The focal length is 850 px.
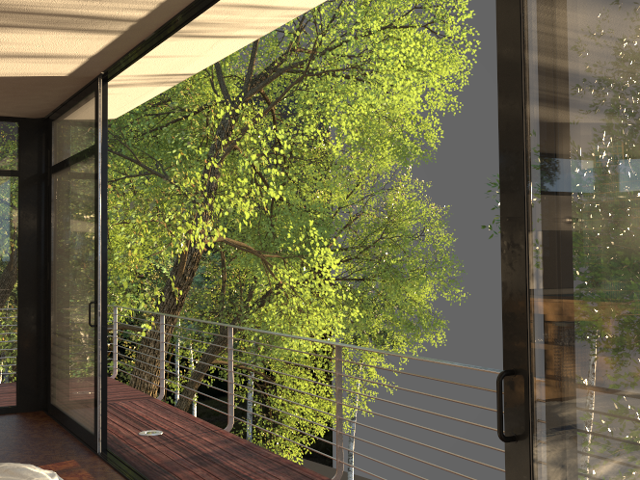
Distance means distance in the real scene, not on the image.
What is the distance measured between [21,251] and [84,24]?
3.53m

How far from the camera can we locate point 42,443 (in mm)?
5950

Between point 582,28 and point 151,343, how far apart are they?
30.8ft

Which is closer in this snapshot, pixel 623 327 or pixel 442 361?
pixel 623 327

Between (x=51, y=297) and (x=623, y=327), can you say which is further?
(x=51, y=297)

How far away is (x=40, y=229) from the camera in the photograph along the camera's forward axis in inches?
287

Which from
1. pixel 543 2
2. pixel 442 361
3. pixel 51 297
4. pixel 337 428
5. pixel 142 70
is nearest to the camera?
pixel 543 2

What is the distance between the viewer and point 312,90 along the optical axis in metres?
13.0

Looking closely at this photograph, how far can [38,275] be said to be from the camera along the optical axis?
7.26 m

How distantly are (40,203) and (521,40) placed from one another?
19.7ft

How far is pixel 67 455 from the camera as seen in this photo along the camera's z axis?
18.4ft

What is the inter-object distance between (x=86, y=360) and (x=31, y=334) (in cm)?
155

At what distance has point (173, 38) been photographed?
4801 millimetres

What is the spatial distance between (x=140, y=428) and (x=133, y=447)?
0.65 m

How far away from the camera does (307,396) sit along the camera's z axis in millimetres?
19565

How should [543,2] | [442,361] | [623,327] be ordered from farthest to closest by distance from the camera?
[442,361] → [543,2] → [623,327]

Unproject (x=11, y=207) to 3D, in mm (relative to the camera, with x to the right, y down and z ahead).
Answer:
(-2600, -273, 7175)

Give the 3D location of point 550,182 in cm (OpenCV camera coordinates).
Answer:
(52, -13, 193)

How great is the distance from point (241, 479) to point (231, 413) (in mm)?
1516

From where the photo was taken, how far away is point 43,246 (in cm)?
729

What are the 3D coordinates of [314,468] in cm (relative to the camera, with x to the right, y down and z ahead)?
(-32, 1339, 5021)

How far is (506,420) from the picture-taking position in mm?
2056

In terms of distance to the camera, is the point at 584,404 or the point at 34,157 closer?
the point at 584,404
